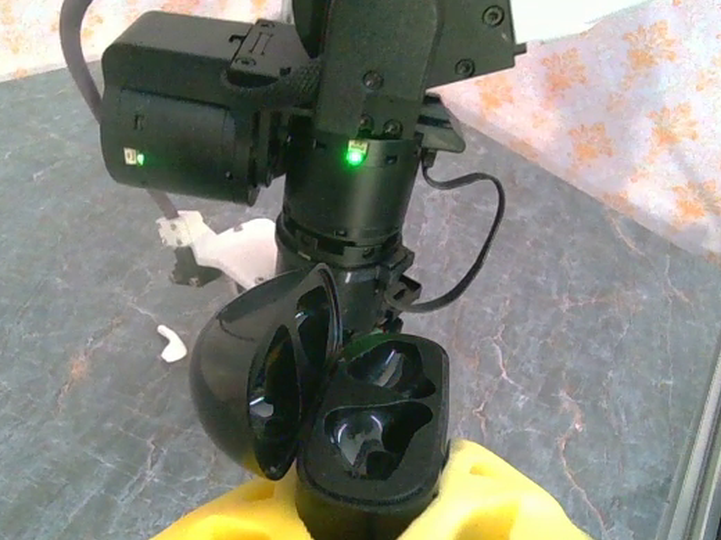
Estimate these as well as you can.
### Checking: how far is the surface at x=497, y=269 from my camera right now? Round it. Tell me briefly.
Looks like 52 cm.

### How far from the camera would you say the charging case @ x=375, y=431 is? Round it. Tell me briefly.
9 cm.

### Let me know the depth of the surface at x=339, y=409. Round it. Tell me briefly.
8 cm.

